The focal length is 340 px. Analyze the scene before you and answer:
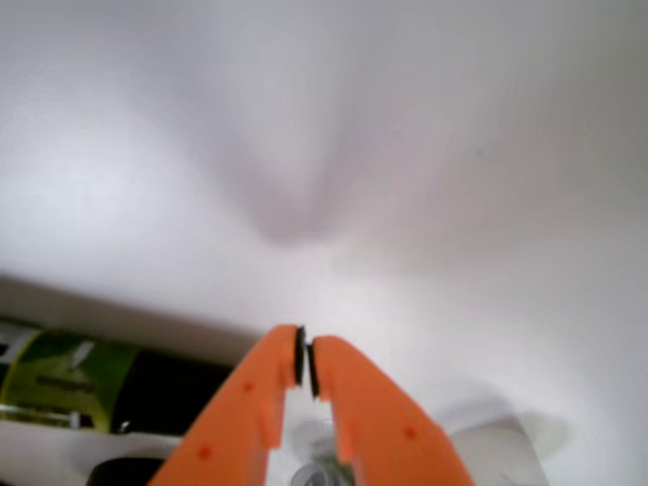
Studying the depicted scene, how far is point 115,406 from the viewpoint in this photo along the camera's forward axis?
0.075 metres

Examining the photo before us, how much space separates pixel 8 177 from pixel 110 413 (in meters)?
0.052

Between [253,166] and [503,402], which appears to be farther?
[503,402]

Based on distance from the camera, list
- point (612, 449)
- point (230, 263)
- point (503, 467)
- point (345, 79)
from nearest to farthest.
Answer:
point (345, 79) → point (230, 263) → point (503, 467) → point (612, 449)

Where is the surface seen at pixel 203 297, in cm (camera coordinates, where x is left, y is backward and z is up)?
(3.1, -8.1, -1.1)

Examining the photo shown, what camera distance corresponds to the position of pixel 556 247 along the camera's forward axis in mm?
77

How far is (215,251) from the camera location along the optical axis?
7.4 cm

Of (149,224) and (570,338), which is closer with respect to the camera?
(149,224)

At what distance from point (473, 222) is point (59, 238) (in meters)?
0.085

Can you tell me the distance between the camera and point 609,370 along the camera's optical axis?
104mm

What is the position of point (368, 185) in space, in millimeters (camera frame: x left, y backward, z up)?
(-6, -66, 12)

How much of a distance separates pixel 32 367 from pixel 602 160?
0.122 m

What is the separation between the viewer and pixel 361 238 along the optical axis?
2.89 inches

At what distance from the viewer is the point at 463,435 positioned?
0.394 feet

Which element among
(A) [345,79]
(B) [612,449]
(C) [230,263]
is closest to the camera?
(A) [345,79]

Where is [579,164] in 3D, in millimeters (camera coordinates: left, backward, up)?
(-46, -66, 16)

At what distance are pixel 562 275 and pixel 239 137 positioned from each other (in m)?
0.078

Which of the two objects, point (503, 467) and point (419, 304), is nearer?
point (419, 304)

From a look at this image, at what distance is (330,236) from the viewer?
7.3 cm

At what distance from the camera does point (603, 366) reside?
102mm

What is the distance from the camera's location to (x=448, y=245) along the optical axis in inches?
2.96

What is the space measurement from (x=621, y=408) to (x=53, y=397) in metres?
0.165

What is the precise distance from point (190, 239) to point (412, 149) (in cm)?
4.8
